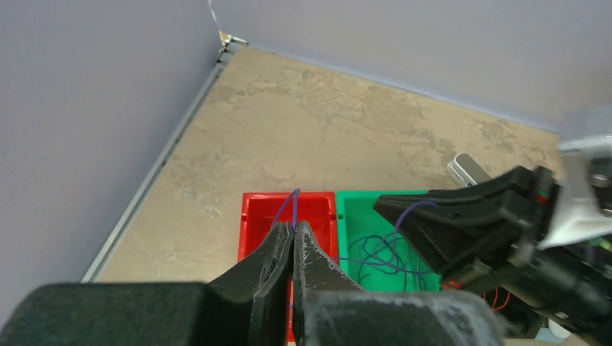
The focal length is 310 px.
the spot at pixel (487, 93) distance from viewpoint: 522 millimetres
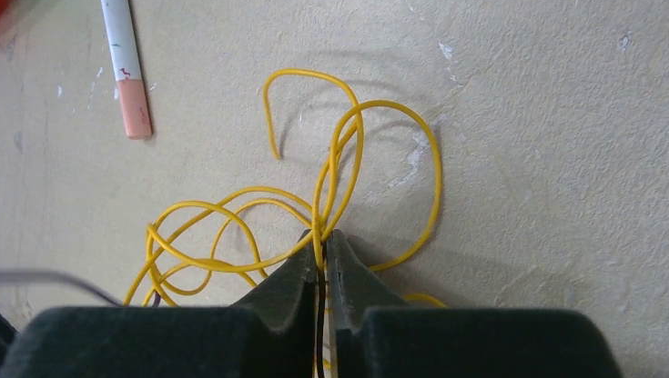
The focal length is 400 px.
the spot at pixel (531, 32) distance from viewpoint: 113 millimetres
